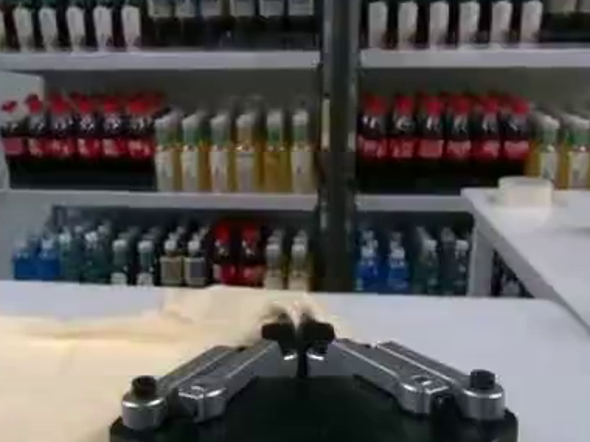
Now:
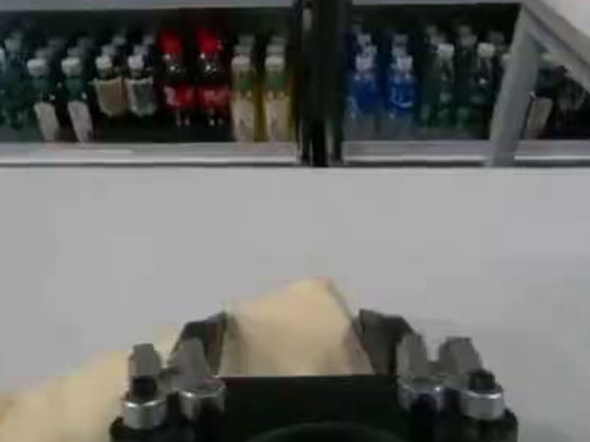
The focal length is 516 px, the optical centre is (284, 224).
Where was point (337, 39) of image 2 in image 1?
[346, 233]
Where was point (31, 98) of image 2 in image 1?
[110, 269]
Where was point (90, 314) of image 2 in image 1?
[204, 343]
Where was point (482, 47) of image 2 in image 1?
[459, 242]
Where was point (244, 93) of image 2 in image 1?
[274, 272]
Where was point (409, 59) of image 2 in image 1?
[402, 250]
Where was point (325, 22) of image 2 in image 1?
[337, 220]
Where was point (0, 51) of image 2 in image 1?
[94, 234]
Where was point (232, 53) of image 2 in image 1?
[266, 241]
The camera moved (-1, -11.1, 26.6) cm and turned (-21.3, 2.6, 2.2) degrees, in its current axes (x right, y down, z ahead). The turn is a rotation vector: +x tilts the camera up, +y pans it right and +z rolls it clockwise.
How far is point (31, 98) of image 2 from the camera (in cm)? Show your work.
Match in image 1: (110, 269)
Lens distortion: small
Without the rotation = (110, 269) rotated by (21.3, -2.6, -2.2) degrees = (75, 80)
Disparity in x = 75 − 31 = 44 px
Pixels from centre = 75 − 284 = -209 px
Depth = (focal length × move right − pixels from centre × move ahead) / disparity = (516 × (-1) − (-209) × 26.6) / 44 = (-516 − (-5559.4)) / 44 = 5043.4 / 44 = 114.6 cm
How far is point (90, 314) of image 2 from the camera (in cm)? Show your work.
Match in image 1: (204, 343)
Lens distortion: small
Without the rotation = (204, 343) rotated by (21.3, -2.6, -2.2) degrees = (182, 152)
Disparity in y = 152 − 314 = -162 px
Pixels from centre = 152 − 224 = -72 px
Depth = (focal length × move down − pixels from centre × move ahead) / disparity = (516 × (-11.1) − (-72) × 26.6) / (-162) = (-5727.6 − (-1915.2)) / (-162) = -3812.4 / (-162) = 23.5 cm
